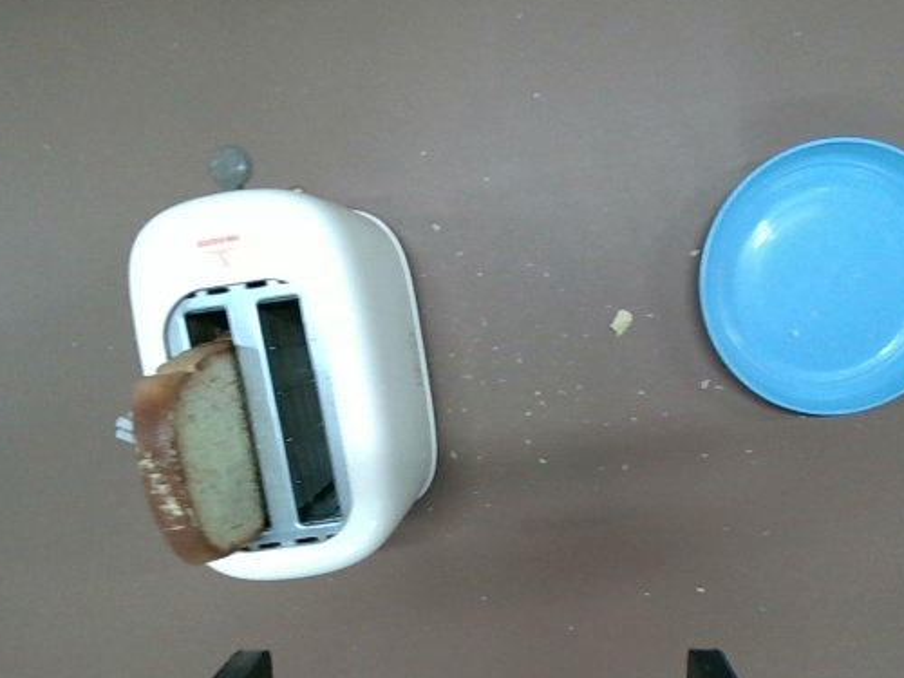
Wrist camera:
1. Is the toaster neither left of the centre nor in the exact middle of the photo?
no
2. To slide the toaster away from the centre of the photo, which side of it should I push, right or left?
right
